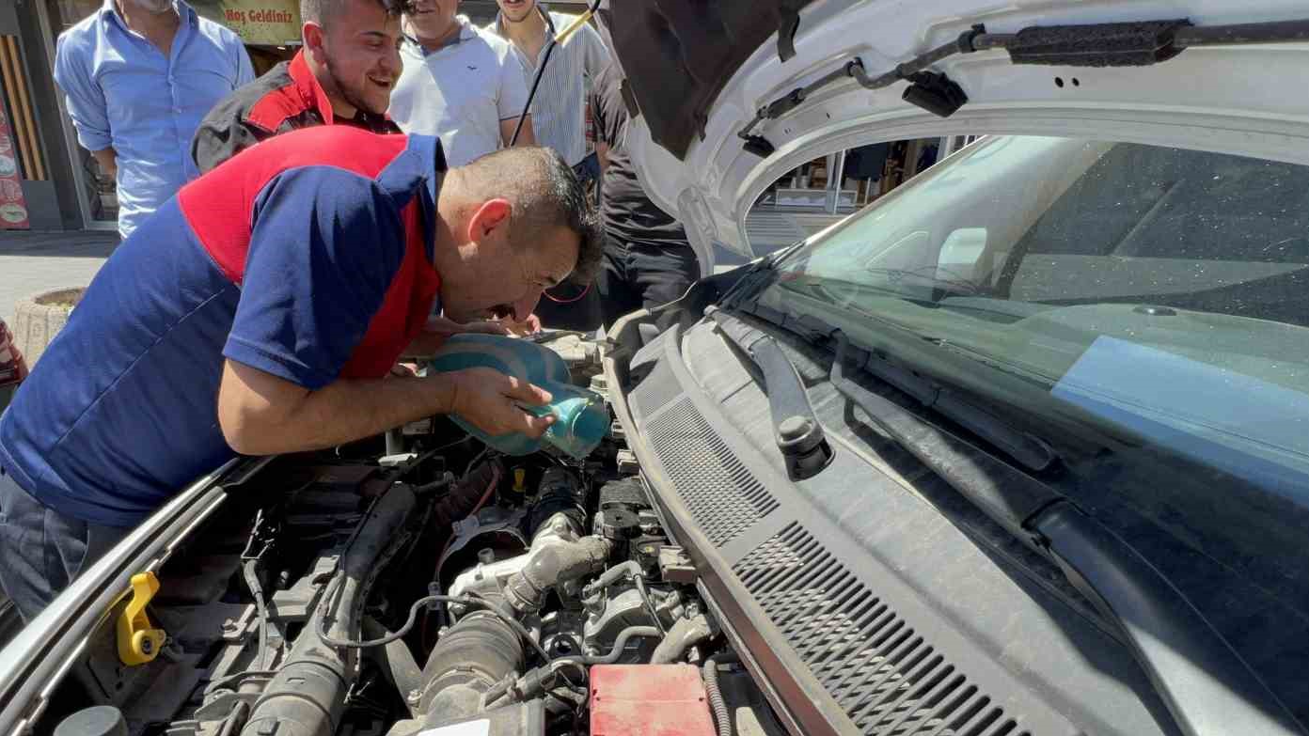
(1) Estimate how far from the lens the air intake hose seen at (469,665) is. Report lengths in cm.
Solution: 98.9 cm.
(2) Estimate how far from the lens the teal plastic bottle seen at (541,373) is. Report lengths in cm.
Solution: 133.3 cm.
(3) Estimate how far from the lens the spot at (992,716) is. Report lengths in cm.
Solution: 70.5 cm.
